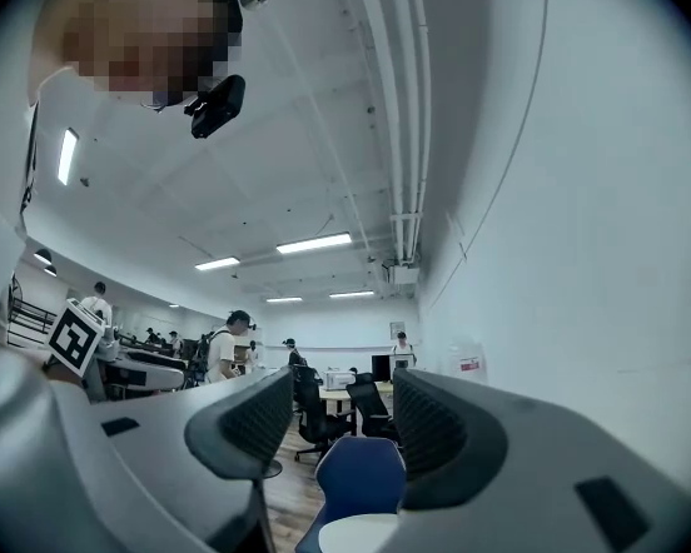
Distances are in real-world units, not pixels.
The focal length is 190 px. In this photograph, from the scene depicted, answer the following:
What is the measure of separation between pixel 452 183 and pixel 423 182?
0.412 m

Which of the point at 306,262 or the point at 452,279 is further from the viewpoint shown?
the point at 306,262

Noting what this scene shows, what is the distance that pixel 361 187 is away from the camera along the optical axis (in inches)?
113.44

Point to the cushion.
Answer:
(354,539)

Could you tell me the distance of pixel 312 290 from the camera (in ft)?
19.752

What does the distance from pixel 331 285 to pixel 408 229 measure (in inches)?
147.67

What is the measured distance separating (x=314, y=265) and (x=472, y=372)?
4.433 metres

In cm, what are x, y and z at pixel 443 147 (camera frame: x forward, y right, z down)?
(174.8, 109.7, -143.9)

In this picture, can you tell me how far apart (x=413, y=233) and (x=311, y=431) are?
9.133 feet

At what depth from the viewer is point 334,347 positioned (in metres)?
5.529

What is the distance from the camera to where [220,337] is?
1.583 m

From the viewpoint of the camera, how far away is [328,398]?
7.053 feet

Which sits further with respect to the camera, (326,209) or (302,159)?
(326,209)

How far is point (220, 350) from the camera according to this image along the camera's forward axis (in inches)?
60.16

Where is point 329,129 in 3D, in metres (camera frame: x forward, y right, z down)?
(2.177, -0.196, -1.977)

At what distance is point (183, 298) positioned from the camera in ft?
14.493

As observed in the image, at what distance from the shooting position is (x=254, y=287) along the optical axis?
240.20 inches

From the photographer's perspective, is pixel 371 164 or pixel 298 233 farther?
pixel 298 233
